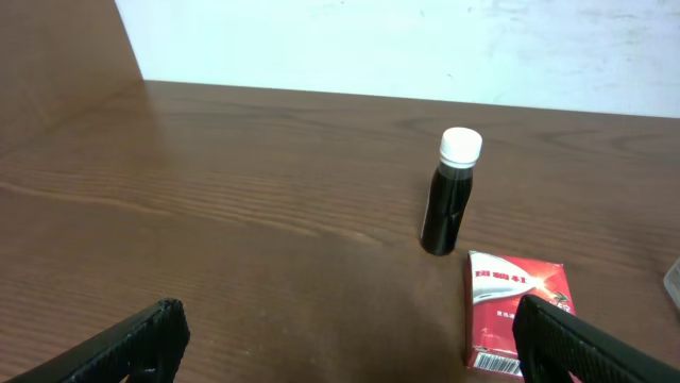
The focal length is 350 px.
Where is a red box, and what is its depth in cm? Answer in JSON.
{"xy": [504, 277], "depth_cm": 25.7}
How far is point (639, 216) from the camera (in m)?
0.353
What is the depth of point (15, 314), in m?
0.272
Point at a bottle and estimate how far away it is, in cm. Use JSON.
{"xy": [461, 139], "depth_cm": 25.3}
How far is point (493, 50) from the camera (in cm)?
51.5
